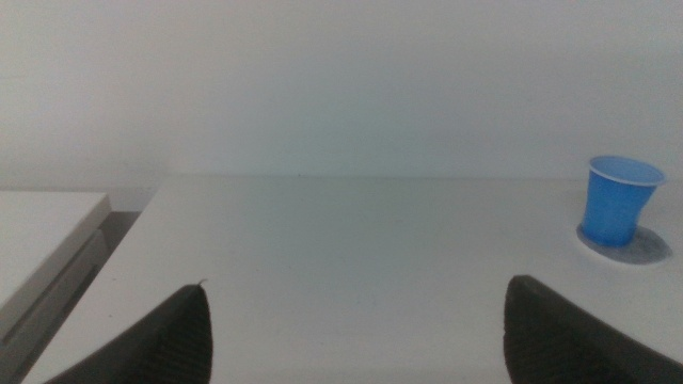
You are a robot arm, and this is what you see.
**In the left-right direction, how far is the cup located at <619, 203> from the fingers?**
26.6 centimeters right

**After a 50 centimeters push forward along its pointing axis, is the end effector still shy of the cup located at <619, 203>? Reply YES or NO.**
NO

